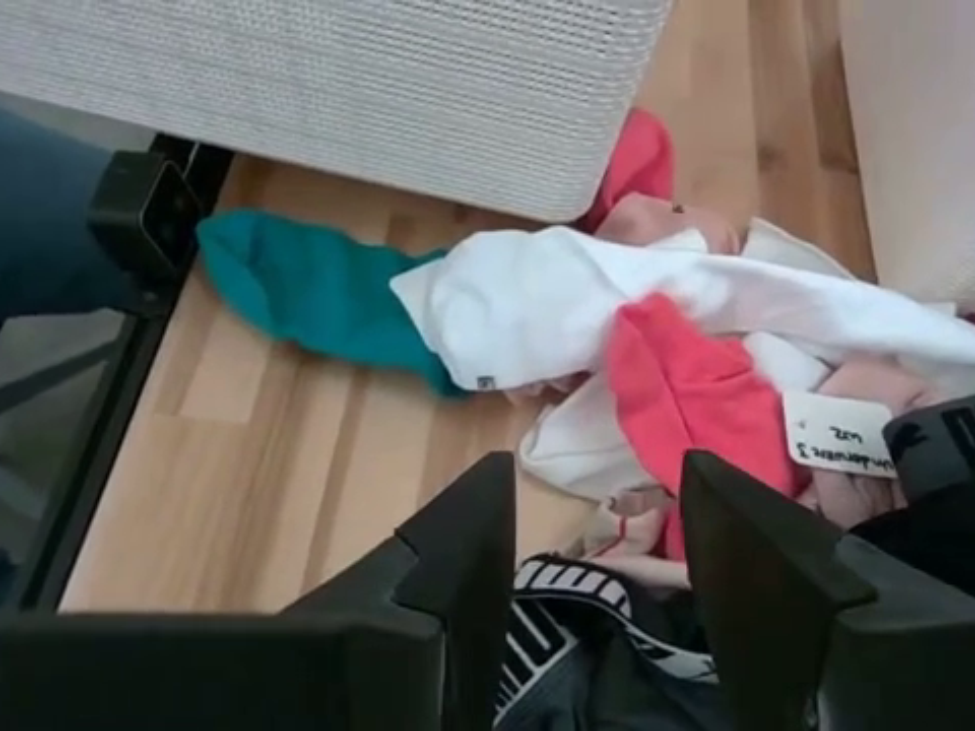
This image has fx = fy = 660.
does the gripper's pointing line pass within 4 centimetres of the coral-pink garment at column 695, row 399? no
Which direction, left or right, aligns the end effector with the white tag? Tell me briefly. Going by the photo, right.
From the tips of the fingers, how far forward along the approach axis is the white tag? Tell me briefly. 15.6 centimetres from the fingertips.
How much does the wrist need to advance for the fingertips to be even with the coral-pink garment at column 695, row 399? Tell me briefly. Still 16.5 centimetres.
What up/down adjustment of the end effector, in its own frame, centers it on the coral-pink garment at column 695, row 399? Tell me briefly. Move 5.6 centimetres down.
